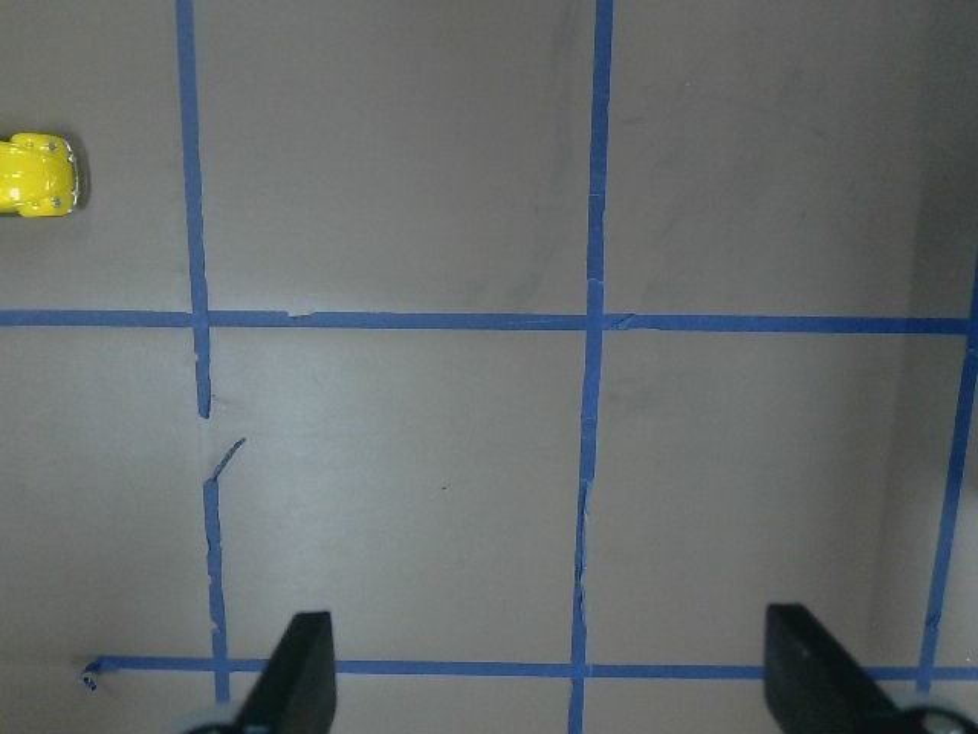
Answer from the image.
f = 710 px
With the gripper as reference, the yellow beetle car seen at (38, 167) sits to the left.
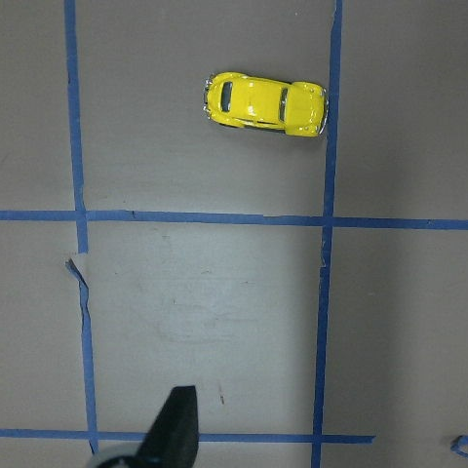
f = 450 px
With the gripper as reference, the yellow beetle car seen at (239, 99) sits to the left.
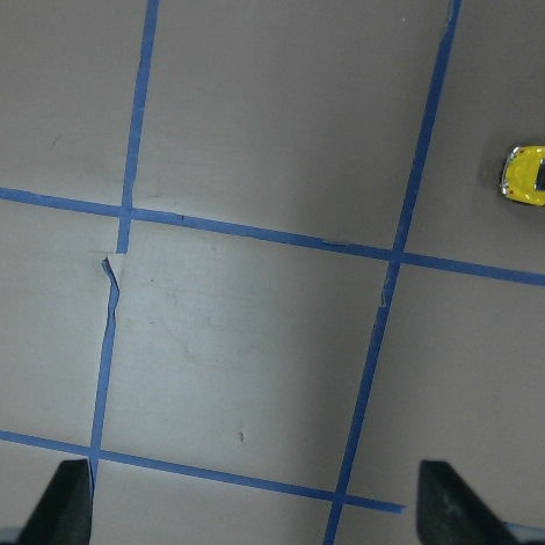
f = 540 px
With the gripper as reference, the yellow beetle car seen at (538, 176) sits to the right.
